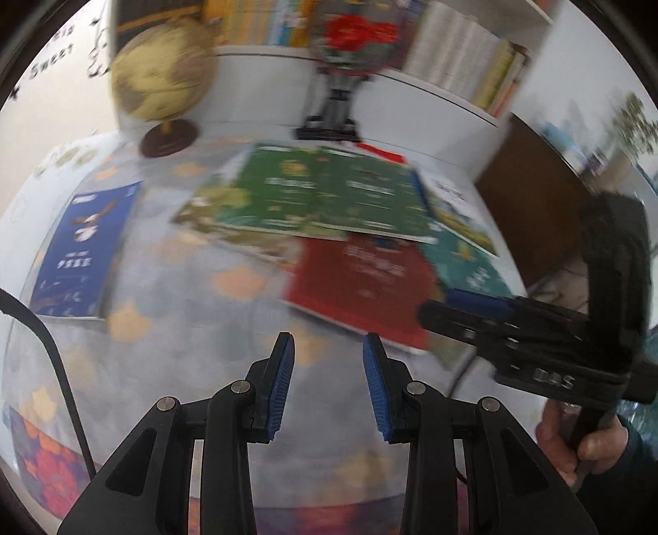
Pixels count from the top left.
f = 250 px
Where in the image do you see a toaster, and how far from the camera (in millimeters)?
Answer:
not visible
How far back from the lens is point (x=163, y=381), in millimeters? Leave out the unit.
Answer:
194
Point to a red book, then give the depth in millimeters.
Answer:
(x=366, y=284), 285 mm
